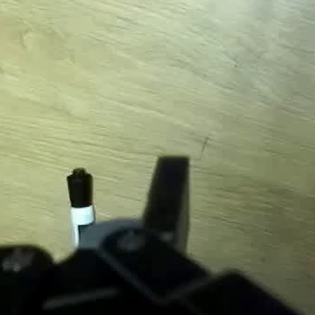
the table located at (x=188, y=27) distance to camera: 46.8 cm
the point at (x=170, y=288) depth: 10.3 cm
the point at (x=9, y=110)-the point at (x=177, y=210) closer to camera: the point at (x=177, y=210)
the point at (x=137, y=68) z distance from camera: 48.3 cm
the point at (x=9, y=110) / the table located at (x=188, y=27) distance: 15.3 cm
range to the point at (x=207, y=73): 47.4 cm
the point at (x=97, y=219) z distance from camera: 52.0 cm
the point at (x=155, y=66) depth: 48.0 cm
